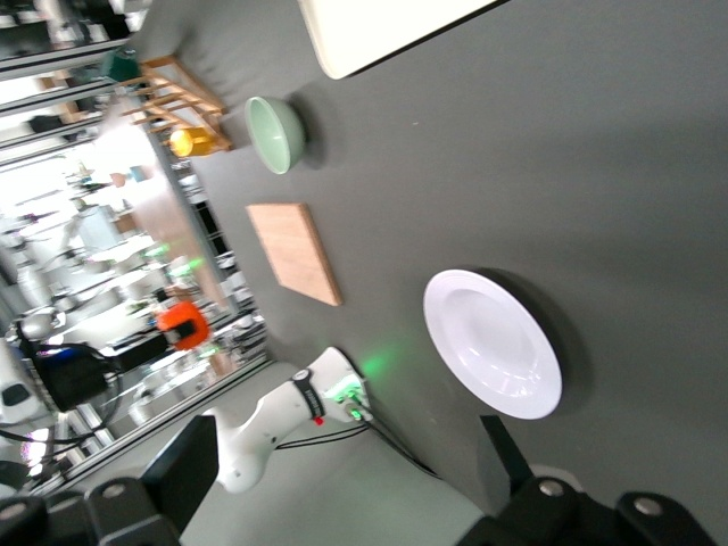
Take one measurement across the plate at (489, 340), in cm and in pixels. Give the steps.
True span ≈ 21.5 cm
Edge pixels: (430, 282), (555, 406)
Span in the image = √((555 - 430)² + (406 - 282)²) = 176 px
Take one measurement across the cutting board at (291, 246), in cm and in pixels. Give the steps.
True span ≈ 24.2 cm
Edge pixels: (275, 204), (312, 297)
Span in the image = √((312 - 275)² + (297 - 204)²) = 100 px
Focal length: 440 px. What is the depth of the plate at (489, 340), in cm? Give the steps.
Depth = focal length × true span / span in the image = 440 × 21.5 / 176 = 53.8 cm
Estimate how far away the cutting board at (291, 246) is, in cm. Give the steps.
Depth = focal length × true span / span in the image = 440 × 24.2 / 100 = 106.5 cm
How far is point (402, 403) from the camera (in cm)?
97.5
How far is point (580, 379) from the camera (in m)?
0.502
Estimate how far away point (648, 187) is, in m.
0.349
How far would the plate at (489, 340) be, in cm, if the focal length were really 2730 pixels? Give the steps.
Depth = focal length × true span / span in the image = 2730 × 21.5 / 176 = 333.5 cm
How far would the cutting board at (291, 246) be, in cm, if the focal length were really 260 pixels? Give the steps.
Depth = focal length × true span / span in the image = 260 × 24.2 / 100 = 62.9 cm
